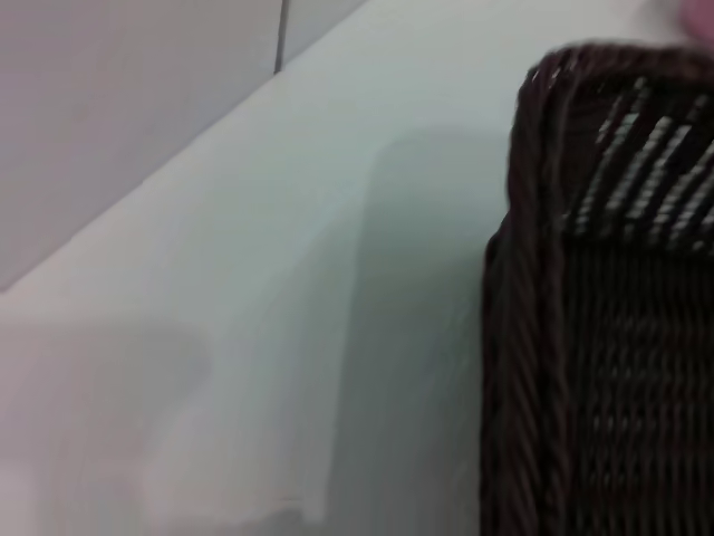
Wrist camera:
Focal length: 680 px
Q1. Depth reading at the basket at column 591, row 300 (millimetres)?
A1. 272

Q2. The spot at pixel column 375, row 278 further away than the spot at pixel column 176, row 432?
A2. Yep.

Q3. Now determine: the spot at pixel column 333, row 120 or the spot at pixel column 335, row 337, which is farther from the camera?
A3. spot at pixel column 333, row 120

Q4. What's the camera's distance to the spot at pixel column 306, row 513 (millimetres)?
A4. 233

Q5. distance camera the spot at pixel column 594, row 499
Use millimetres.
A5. 234

